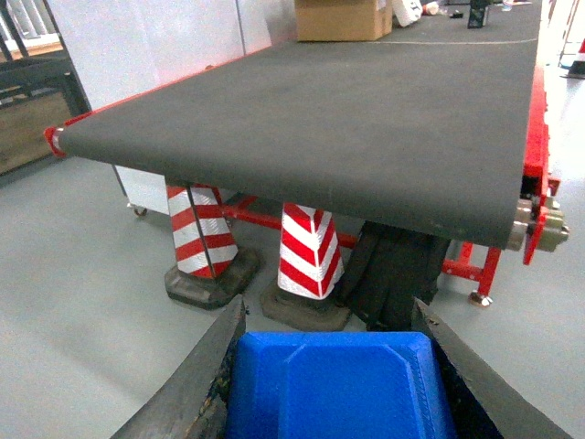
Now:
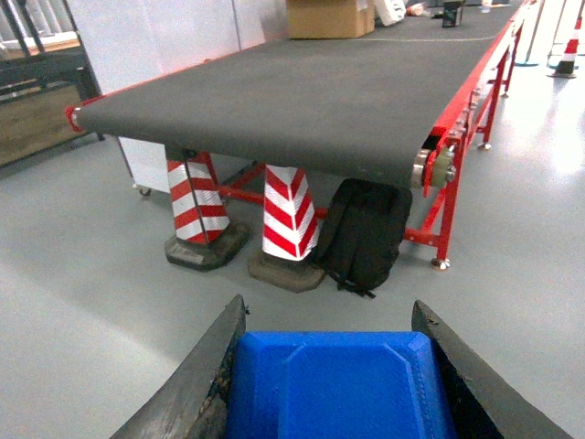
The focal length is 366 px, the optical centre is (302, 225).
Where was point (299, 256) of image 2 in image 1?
[322, 295]
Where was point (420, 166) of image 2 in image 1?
[523, 224]
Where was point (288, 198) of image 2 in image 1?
[310, 231]
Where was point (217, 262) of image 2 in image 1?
[225, 299]
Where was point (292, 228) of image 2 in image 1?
[314, 264]
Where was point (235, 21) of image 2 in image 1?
[239, 22]
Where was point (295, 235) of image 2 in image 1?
[318, 271]
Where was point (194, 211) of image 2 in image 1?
[198, 243]
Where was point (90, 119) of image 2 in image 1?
[75, 142]
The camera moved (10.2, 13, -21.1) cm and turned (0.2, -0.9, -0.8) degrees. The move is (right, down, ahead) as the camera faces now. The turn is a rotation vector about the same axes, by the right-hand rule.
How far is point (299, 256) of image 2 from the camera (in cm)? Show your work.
Same point in image 1: (322, 295)
Lens distortion: small
Without the rotation = (322, 295) rotated by (-0.2, 0.9, 0.8) degrees = (327, 297)
Parallax in y = 297 − 256 = 41 px
Pixels from centre = 297 − 225 = 72 px
Depth = (focal length × move down − pixels from centre × move ahead) ÷ parallax = (366 × 13 − 72 × (-21.1)) ÷ 41 = (4758 − (-1519.2)) ÷ 41 = 6277.2 ÷ 41 = 153.1 cm
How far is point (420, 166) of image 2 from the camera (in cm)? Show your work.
Same point in image 1: (523, 224)
Lens distortion: small
Without the rotation = (523, 224) rotated by (-0.2, 0.9, 0.8) degrees = (531, 228)
Parallax in x = 531 − 420 = 111 px
Pixels from centre = 531 − 302 = 229 px
Depth = (focal length × move right − pixels from centre × move ahead) ÷ parallax = (366 × 10.2 − 229 × (-21.1)) ÷ 111 = (3733.2 − (-4831.9)) ÷ 111 = 8565.1 ÷ 111 = 77.2 cm
